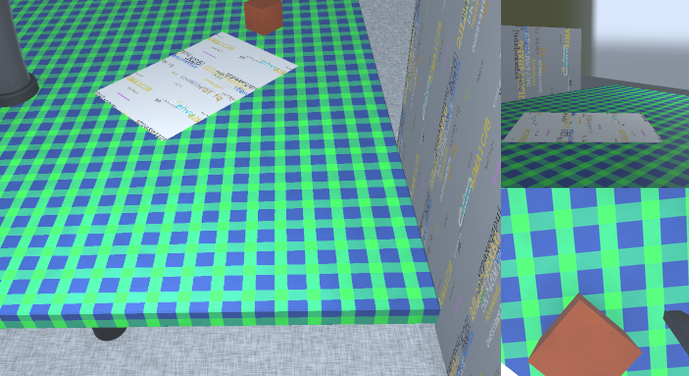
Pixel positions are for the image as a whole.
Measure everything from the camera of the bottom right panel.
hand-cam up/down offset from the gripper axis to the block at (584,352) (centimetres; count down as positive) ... 4.4
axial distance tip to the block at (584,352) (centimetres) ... 2.8
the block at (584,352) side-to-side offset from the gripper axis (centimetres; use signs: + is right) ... 0.6
